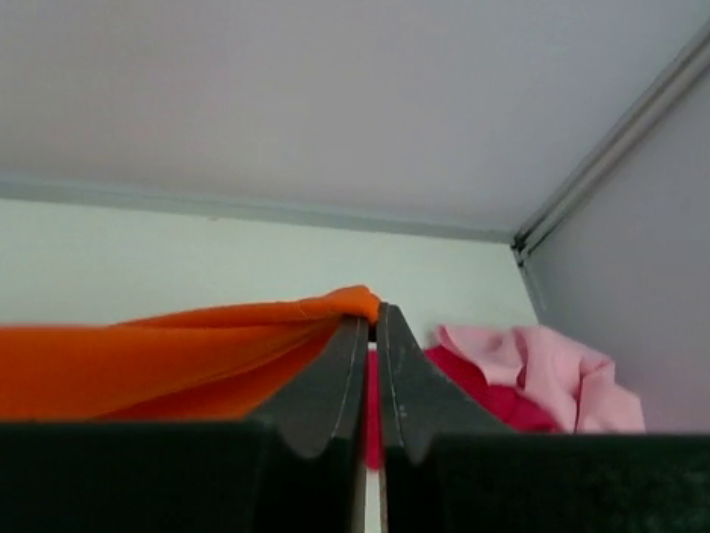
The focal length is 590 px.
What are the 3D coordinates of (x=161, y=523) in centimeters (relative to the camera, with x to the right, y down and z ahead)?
(-1.0, 1.3, 3.1)

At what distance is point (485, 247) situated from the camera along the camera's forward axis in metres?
0.80

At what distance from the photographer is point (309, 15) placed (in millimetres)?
510

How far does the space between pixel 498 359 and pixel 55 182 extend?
19.53 inches

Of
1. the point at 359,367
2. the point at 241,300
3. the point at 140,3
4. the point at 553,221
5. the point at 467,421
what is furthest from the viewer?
the point at 553,221

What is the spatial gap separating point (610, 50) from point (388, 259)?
13.27 inches

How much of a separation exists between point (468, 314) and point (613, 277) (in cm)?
18.5

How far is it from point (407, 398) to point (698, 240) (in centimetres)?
63.5

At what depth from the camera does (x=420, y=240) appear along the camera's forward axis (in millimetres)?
760

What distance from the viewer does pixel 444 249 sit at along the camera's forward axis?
0.77 metres

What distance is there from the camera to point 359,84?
58.2cm

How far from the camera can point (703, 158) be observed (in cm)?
60.8

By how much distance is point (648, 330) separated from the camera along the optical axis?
0.66 meters

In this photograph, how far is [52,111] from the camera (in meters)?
0.55

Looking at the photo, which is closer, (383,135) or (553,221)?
(383,135)

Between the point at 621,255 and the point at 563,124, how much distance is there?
6.83 inches

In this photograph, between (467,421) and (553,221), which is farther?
(553,221)

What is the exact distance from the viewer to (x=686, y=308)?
619 millimetres

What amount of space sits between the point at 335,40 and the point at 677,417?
0.53 meters

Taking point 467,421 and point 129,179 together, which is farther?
point 129,179

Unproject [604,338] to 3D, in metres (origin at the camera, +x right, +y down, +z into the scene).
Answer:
(0.309, 0.089, 0.720)

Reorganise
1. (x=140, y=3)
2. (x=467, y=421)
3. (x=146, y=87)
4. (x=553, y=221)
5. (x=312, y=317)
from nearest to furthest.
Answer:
1. (x=467, y=421)
2. (x=312, y=317)
3. (x=140, y=3)
4. (x=146, y=87)
5. (x=553, y=221)

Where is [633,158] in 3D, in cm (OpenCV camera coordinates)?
(33.7, -13.1, 69.4)
